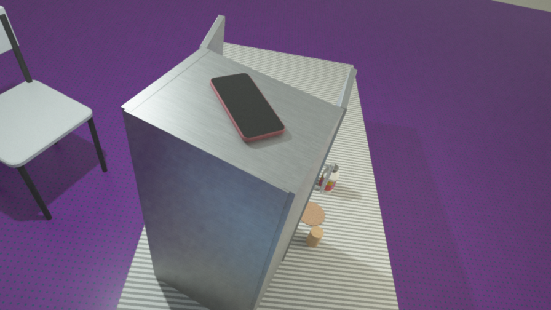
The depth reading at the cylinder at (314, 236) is 106.5 centimetres.
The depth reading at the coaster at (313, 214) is 118.8 centimetres.
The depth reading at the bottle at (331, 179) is 120.6 centimetres.
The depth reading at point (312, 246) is 110.7 centimetres.
